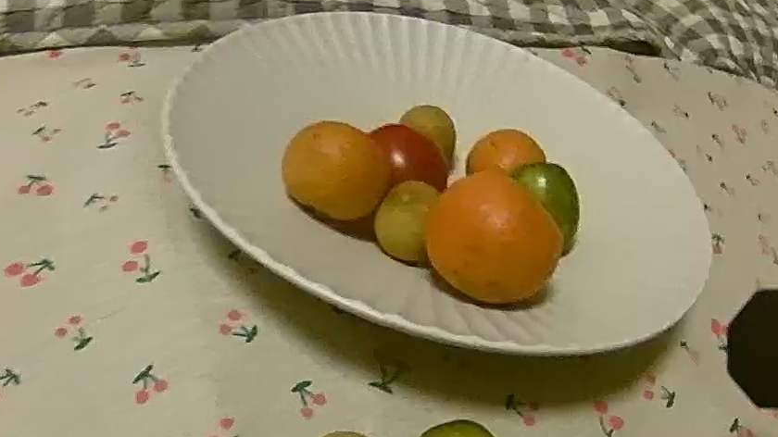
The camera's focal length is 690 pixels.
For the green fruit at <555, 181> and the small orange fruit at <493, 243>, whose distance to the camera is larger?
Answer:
the green fruit
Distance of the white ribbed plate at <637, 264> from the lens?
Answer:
~234 mm
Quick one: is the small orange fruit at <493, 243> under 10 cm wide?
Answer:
yes
